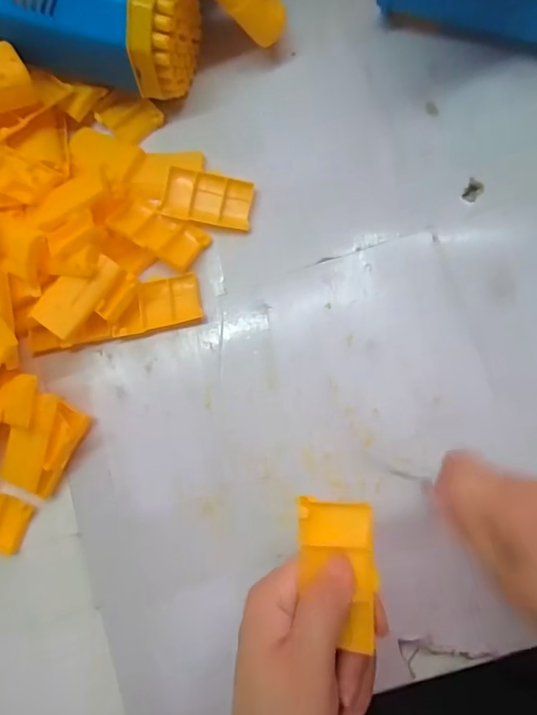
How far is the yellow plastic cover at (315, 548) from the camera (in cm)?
20.9
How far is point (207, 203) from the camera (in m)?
0.314
